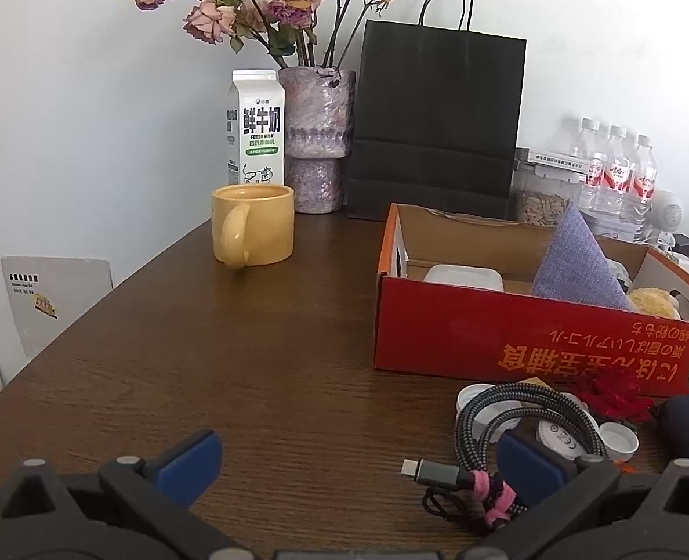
Operator: How far away from the viewer does the surface at <399, 43> sit?
Options: 42 in | 23 in
Robot: 23 in
Operator: Compute the norm of the vector from the surface at <605, 303> to the surface at <100, 311>.
Options: 17 in | 9 in
Robot: 17 in
Operator: So how far away from us is the surface at <442, 355> in this picture?
Options: 23 in | 93 in | 46 in | 11 in
Robot: 11 in
Operator: the depth at the surface at <100, 311>?
Options: 14 in | 23 in | 37 in
Robot: 14 in
Operator: Roughly how far is the surface at <235, 355> from the surface at <399, 43> in the actual scene?
Options: 70 in | 47 in | 21 in | 31 in
Robot: 21 in
Operator: the depth at the surface at <605, 303>?
Options: 19 in | 11 in
Robot: 11 in
Operator: How far away does the surface at <235, 355> sit from the point where this was shot?
Options: 47 in | 19 in | 30 in | 12 in
Robot: 12 in
